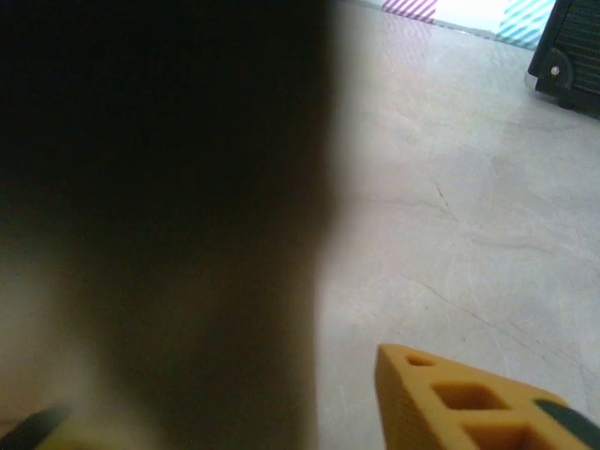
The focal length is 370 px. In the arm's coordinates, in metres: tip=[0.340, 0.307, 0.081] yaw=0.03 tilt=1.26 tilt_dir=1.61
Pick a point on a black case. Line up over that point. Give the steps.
Black case: at (572, 47)
Where the gripper would land: (305, 445)
Offset right in the picture: about 0.200 m
Offset up in the picture: about 0.240 m
Picture right, in the arm's axes = (cos(yaw), sin(yaw)) = (cos(0.03), sin(0.03)) = (1.000, 0.030)
Picture up, in the arm's axes = (-sin(yaw), cos(yaw)) = (-0.030, 1.000)
Move = offset right * picture right + offset up * picture up = 0.200 * (1.000, 0.030) + 0.240 * (-0.030, 1.000) = (0.193, 0.246) m
Target = tip + move = (0.340, 0.307) + (0.193, 0.246) = (0.533, 0.553) m
Distance to move = sqrt(0.193^2 + 0.246^2) = 0.313 m
Already lined up (within 0.02 m)? 0.313 >= 0.02, so no
